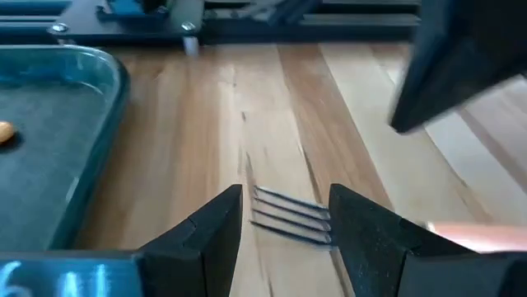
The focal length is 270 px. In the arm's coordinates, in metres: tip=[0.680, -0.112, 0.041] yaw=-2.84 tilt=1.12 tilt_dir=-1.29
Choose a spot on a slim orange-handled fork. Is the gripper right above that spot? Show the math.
Slim orange-handled fork: at (287, 216)
Going straight down, the gripper lands at: (283, 242)
Error right in the picture ≈ 0.004 m
Error up in the picture ≈ 0.015 m
Picture right, in the arm's axes = (cos(yaw), sin(yaw)) = (cos(-2.84), sin(-2.84)) = (-0.955, -0.297)
Picture up, in the arm's axes = (-sin(yaw), cos(yaw)) = (0.297, -0.955)
Move = error right · picture right + error up · picture up = 0.004 · (-0.955, -0.297) + 0.015 · (0.297, -0.955) = (0.001, -0.016) m
Target = tip + move = (0.680, -0.112) + (0.001, -0.016) = (0.681, -0.128) m
Distance to move = √(0.001² + (-0.016)²) = 0.016 m
Lined up (within 0.02 m)? 0.016 < 0.02, so yes
